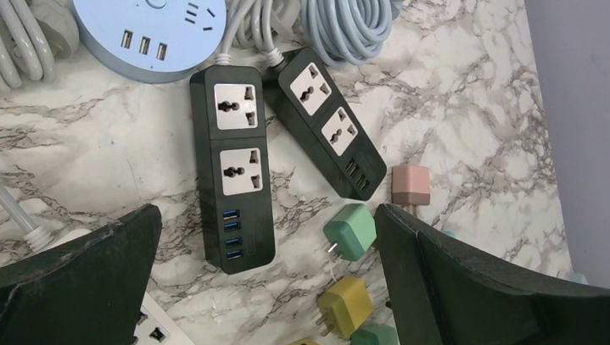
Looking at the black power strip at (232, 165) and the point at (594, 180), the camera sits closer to the black power strip at (232, 165).
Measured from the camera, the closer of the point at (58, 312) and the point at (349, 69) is the point at (58, 312).
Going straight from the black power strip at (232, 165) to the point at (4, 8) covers 165 millimetres.
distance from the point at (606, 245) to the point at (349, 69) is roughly 654 millimetres
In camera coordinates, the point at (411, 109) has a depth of 469 millimetres.
